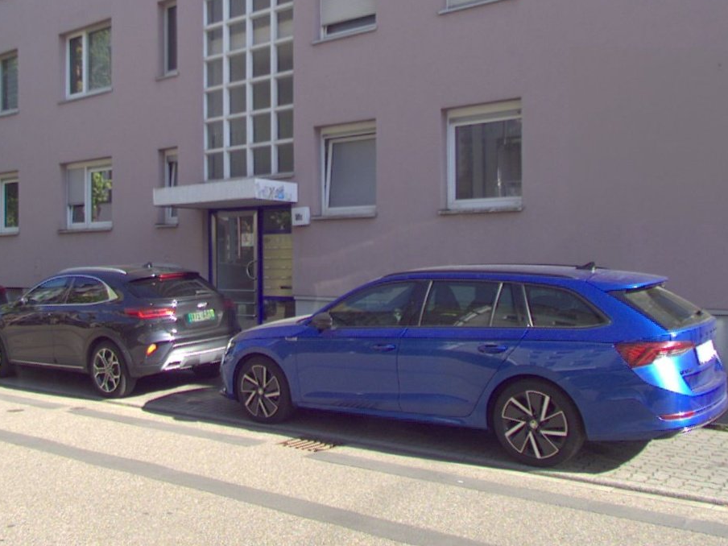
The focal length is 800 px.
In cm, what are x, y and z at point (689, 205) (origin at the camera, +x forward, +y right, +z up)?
(988, 367, 76)

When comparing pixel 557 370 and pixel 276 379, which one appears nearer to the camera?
pixel 557 370

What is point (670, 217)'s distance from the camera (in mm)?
9984

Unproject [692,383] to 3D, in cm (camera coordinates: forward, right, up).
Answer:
(594, 222, -73)

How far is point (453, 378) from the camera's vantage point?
660 centimetres

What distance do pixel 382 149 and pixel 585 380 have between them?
6.67m

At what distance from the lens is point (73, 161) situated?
16194mm

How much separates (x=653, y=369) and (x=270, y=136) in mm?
11201

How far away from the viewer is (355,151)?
1286cm

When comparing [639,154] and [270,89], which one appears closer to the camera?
[639,154]

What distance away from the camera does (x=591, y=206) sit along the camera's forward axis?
1046 cm

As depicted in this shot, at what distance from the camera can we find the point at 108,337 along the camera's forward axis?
8.89 metres

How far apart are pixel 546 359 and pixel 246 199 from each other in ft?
22.9

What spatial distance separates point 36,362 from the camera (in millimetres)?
9915

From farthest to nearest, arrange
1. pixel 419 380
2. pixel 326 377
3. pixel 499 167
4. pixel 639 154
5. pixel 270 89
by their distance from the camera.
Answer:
pixel 270 89 > pixel 499 167 > pixel 639 154 > pixel 326 377 > pixel 419 380

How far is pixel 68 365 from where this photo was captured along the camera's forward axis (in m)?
9.47

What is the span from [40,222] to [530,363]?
1363cm

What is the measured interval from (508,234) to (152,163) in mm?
7158

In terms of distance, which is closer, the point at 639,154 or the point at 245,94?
the point at 639,154

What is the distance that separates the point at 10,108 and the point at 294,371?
1372 cm

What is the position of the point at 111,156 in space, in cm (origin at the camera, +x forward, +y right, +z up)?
(1551, -505, 227)

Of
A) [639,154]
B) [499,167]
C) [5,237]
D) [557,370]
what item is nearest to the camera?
[557,370]

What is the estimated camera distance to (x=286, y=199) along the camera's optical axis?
12.7 metres
